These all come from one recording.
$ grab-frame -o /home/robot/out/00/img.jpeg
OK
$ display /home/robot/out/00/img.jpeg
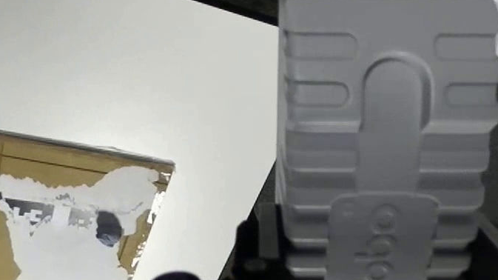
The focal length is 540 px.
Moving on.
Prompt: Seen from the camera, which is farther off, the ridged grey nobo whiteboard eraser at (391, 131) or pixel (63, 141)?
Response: Pixel (63, 141) is more distant.

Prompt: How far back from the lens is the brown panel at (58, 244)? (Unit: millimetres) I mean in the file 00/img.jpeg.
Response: Somewhere near 640 mm.

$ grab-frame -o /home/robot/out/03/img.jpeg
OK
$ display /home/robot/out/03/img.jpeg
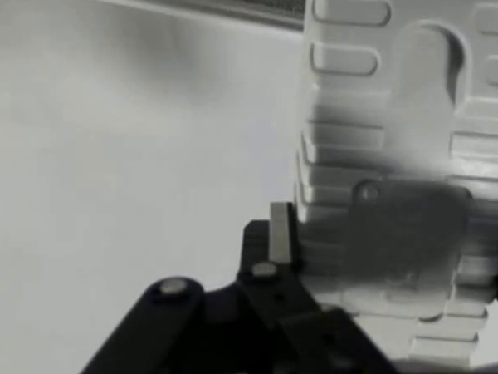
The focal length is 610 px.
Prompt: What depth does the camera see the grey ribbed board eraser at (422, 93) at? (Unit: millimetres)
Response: 136 mm, roughly.

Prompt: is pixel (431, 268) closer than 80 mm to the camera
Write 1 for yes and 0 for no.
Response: 0

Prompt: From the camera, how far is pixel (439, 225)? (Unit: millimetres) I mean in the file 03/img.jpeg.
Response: Around 147 mm.

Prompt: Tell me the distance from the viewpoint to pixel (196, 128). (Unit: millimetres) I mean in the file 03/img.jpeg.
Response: Close to 541 mm.

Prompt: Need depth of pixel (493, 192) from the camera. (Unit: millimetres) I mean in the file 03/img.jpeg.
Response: It's about 144 mm away.

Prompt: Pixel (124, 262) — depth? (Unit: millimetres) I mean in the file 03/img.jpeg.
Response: Close to 503 mm.

